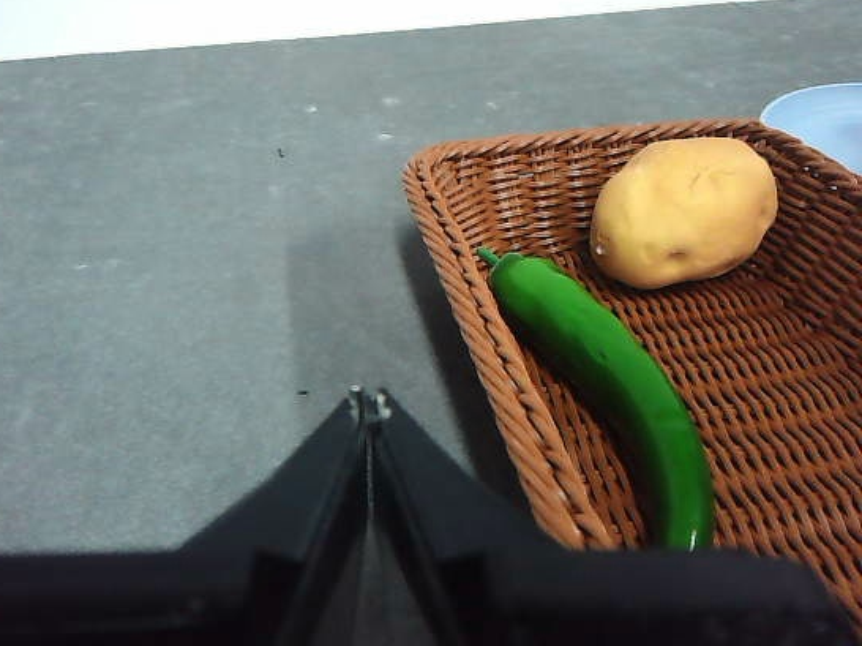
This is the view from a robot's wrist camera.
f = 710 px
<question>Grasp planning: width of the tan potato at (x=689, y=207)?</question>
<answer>3.2 in</answer>
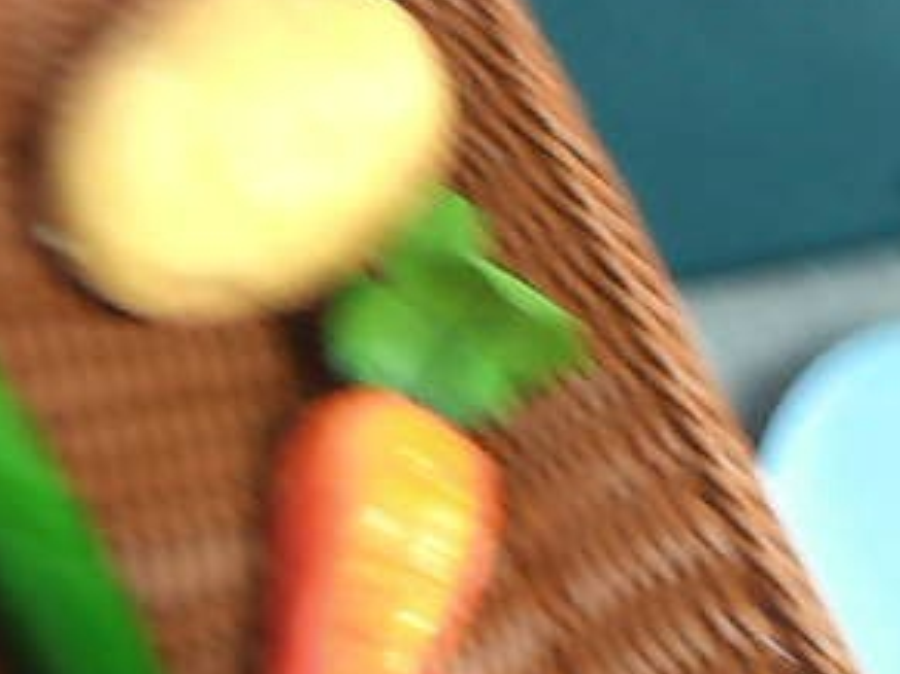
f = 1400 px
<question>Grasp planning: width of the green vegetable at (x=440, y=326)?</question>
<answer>1.7 in</answer>
